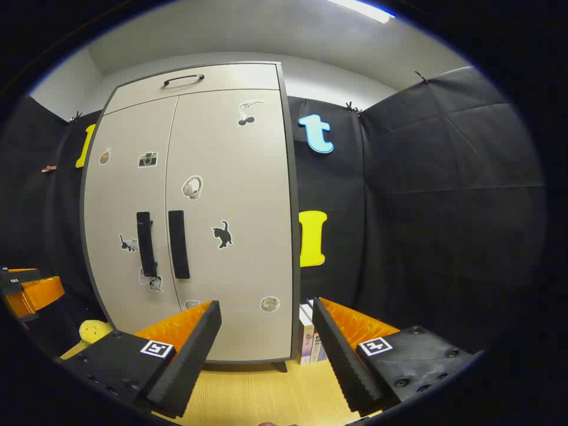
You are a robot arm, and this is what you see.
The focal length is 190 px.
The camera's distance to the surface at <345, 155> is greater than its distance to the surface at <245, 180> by 53.6 centimetres.
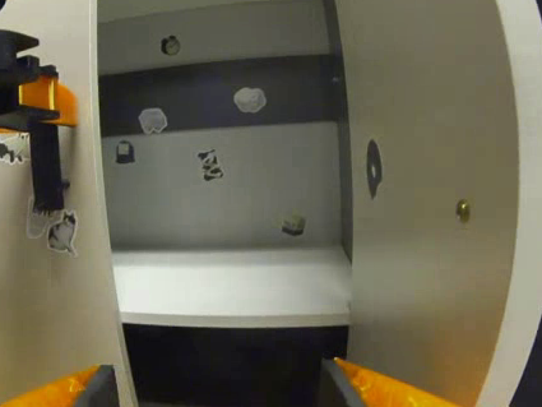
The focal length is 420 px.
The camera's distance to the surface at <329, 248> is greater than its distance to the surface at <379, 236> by 34.8 centimetres.
